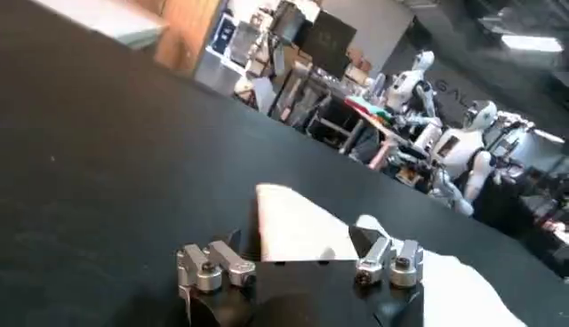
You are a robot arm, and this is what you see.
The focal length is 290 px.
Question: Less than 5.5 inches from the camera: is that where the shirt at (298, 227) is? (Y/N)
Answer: N

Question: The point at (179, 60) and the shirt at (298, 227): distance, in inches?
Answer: 36.4 inches

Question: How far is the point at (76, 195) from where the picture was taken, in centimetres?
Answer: 19.5 centimetres

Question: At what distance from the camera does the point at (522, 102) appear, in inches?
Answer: 242.0 inches

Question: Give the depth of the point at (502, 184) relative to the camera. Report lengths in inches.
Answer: 93.7 inches

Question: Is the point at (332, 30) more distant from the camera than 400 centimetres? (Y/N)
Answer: N

